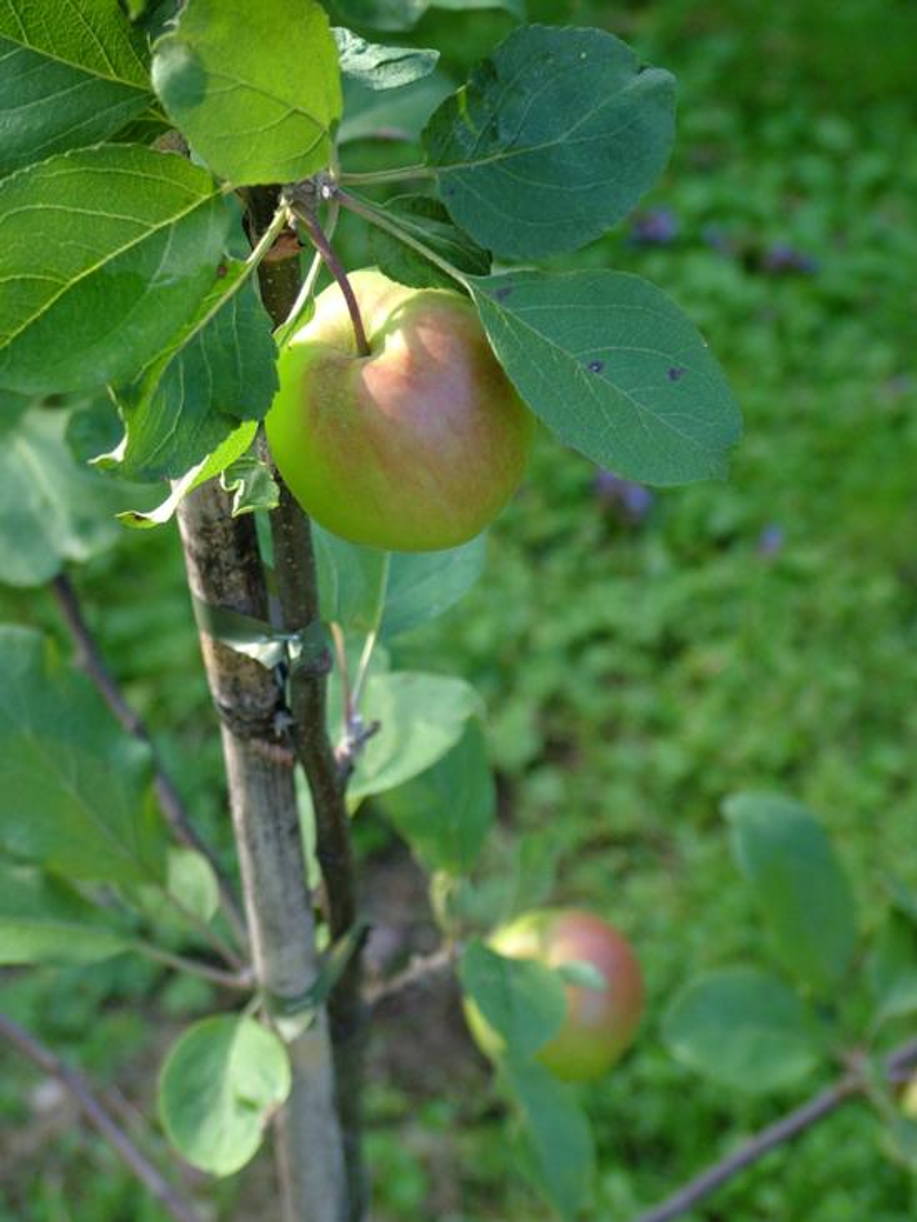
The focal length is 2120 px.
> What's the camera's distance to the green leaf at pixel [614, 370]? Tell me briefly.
Approximately 18.9 inches.
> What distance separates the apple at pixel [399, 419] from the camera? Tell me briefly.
Looks like 19.4 inches.
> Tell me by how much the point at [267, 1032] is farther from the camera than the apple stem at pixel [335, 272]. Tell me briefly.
About 6.6 inches further away.
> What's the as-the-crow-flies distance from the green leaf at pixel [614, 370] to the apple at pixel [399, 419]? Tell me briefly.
roughly 2.0 inches
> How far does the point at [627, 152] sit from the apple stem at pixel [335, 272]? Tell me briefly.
Just about 2.8 inches.
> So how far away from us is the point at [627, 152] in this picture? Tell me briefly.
19.1 inches, roughly.
